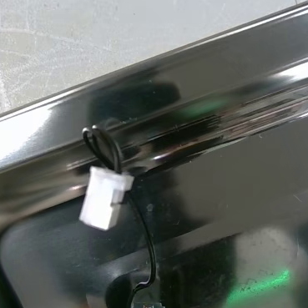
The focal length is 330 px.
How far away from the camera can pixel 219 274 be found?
111 millimetres

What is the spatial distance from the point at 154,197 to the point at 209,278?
0.115ft

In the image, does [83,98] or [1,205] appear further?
[1,205]

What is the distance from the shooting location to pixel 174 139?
9.7 cm

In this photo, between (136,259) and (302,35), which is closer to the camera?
(302,35)

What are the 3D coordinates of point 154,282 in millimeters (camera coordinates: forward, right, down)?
(110, 0, 44)

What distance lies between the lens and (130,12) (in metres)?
0.102

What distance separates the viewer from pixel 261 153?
0.107 metres

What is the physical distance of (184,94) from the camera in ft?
0.242

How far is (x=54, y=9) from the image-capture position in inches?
3.95

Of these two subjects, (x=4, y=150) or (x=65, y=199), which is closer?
(x=4, y=150)

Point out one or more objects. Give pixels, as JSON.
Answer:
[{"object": "thin black cable", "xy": [153, 260]}]

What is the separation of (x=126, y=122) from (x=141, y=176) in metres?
0.034

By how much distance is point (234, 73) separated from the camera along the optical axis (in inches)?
2.91

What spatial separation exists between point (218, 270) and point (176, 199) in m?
0.030

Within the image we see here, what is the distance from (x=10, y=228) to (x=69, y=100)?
55mm

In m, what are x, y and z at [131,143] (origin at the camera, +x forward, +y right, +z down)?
(0.087, -0.006, -0.003)

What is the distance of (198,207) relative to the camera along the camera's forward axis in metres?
0.107
